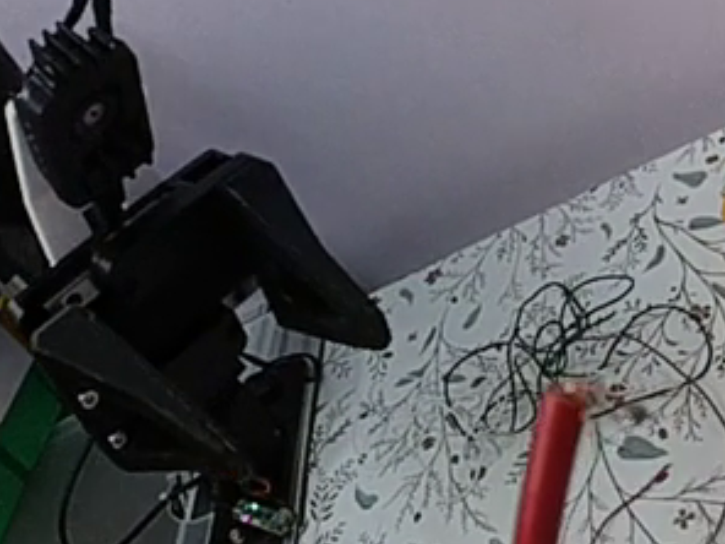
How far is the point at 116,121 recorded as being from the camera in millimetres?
245

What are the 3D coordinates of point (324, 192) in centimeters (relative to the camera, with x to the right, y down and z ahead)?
(-3.6, -7.4, 78.3)

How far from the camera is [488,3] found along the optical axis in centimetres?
66.0

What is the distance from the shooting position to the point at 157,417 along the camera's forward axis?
0.242 meters

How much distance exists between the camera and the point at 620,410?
1.614 ft

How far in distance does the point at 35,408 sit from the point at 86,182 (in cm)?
76.5

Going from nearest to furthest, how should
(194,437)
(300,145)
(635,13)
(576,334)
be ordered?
(194,437) < (576,334) < (635,13) < (300,145)

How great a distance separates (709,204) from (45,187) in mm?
472

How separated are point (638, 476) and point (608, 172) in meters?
0.369

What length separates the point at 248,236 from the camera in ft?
0.969

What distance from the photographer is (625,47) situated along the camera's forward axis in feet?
2.200

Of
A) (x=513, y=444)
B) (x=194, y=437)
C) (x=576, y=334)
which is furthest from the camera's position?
(x=576, y=334)

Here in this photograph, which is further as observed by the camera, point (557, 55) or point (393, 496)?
point (557, 55)

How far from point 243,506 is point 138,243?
380 millimetres

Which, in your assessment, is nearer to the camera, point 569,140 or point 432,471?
point 432,471

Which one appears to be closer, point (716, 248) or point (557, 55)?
point (716, 248)

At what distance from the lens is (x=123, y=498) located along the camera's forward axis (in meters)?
0.754

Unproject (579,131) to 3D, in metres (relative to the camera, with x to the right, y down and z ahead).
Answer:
(0.192, -0.127, 0.722)

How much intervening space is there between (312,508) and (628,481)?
0.803 feet

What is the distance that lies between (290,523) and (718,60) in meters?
0.523

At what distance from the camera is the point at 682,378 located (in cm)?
48.0

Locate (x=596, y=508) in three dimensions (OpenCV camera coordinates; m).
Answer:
(0.131, 0.136, 0.452)

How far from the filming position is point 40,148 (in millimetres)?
232
